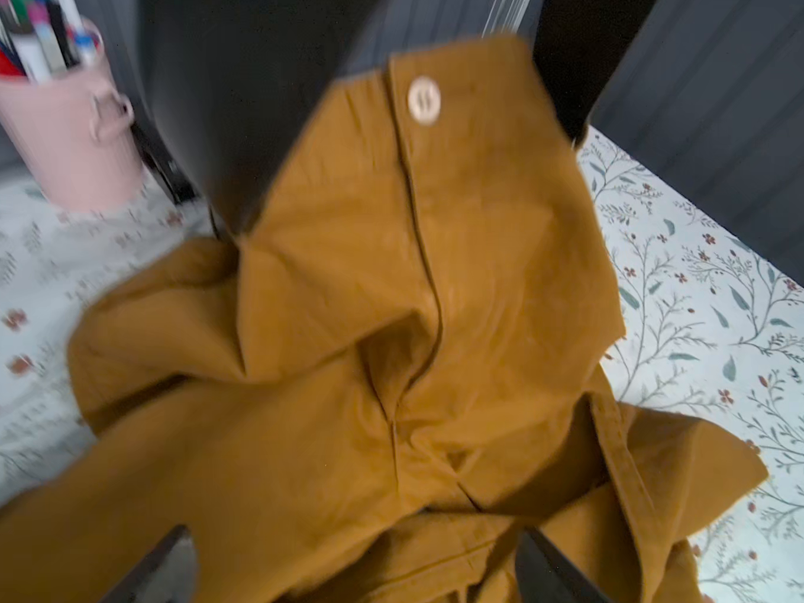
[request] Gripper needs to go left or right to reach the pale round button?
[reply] right
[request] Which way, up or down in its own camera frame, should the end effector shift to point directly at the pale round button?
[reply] up
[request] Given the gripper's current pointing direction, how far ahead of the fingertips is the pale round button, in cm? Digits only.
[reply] 10.4
